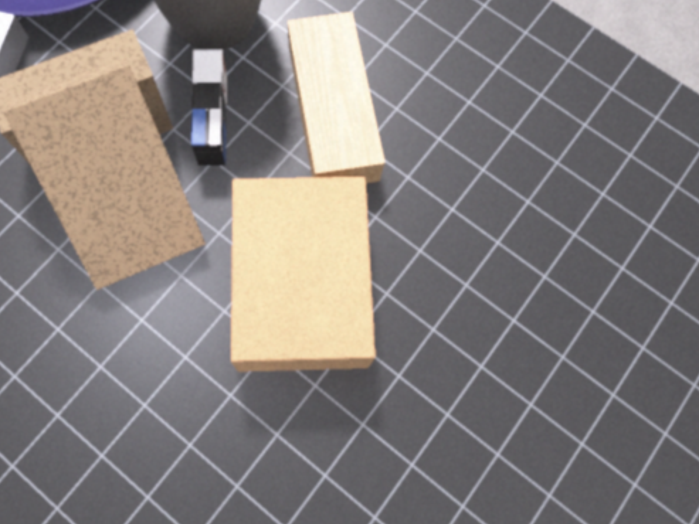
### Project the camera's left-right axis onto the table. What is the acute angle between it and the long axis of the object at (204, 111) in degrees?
87

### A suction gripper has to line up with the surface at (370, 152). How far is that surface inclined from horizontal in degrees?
0

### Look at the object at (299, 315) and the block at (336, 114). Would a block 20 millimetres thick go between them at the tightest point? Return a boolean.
false

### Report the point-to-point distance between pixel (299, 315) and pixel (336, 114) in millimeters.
145

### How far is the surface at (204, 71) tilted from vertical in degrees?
90

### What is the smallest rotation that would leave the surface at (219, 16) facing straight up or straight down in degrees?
84

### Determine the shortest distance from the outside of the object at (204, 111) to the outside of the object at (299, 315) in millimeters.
32

